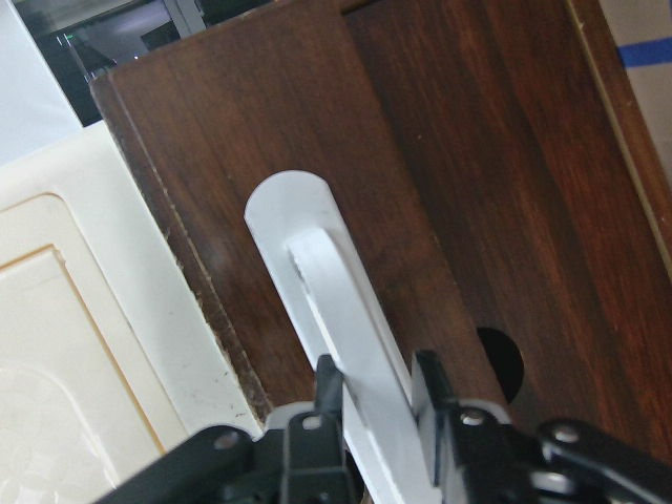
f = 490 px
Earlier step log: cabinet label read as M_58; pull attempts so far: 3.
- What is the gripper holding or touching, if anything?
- It has its fingers around a long white handle.
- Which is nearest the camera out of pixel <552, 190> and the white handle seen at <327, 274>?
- The white handle seen at <327, 274>
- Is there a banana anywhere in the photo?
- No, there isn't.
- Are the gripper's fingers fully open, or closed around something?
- Closed around something
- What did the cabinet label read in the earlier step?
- M_58
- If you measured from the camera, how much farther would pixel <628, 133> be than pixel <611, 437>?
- Approximately 11.4 centimeters
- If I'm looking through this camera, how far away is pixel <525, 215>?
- Approximately 21.1 centimeters
